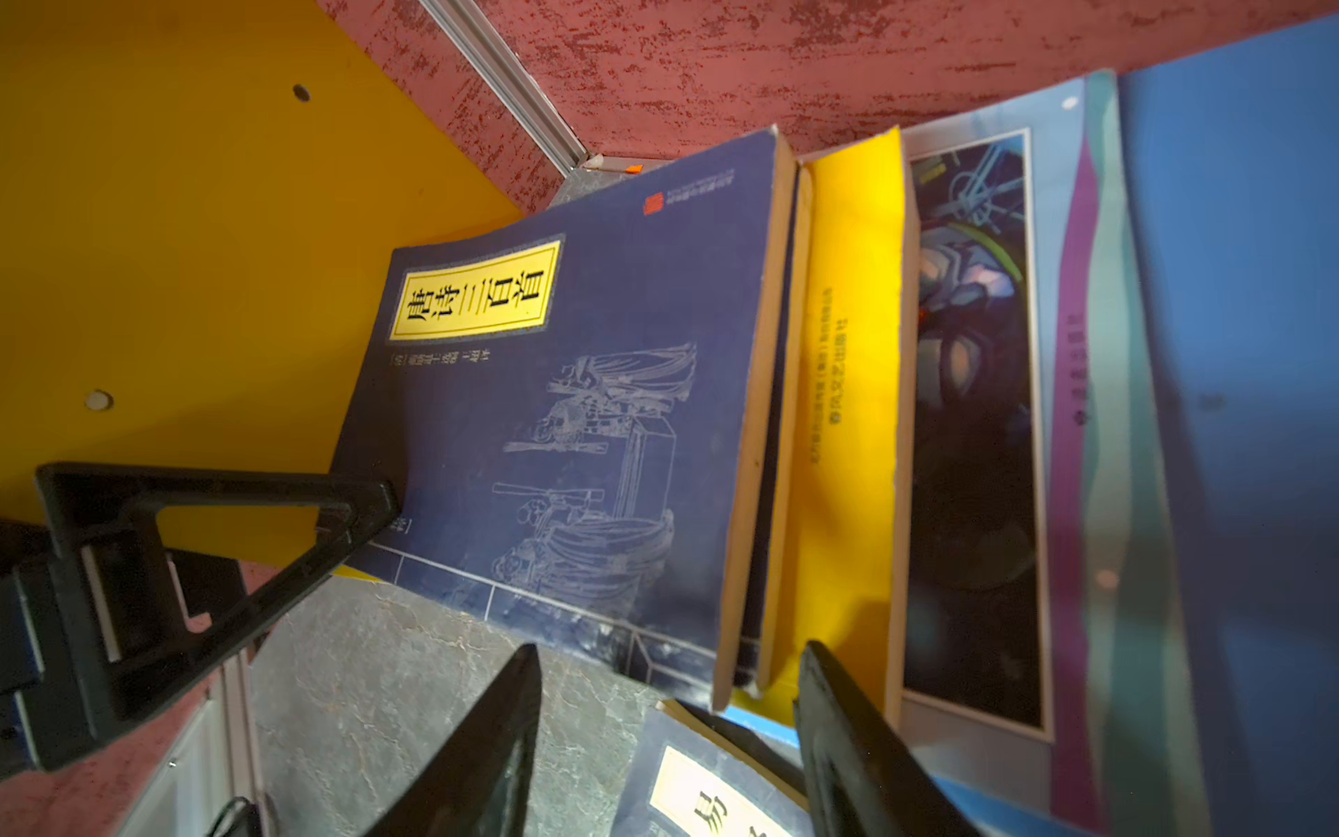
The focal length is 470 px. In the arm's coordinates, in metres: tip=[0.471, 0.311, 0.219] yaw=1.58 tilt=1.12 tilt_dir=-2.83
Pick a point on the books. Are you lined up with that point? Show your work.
Books: at (580, 405)
Where the gripper would land, going straight down: (662, 676)
Error right in the picture: about -0.020 m
Error up in the picture: about 0.064 m
Picture right, in the arm's axes = (cos(yaw), sin(yaw)) = (cos(1.58), sin(1.58)) = (-0.009, 1.000)
Picture up, in the arm's axes = (-sin(yaw), cos(yaw)) = (-1.000, -0.009)
Move = error right * picture right + error up * picture up = -0.020 * (-0.009, 1.000) + 0.064 * (-1.000, -0.009) = (-0.064, -0.021) m
Target = tip + move = (0.471, 0.311) + (-0.064, -0.021) = (0.407, 0.290) m
Distance to move = sqrt((-0.064)^2 + (-0.021)^2) = 0.067 m
Lined up (within 0.02 m)? 0.067 >= 0.02, so no
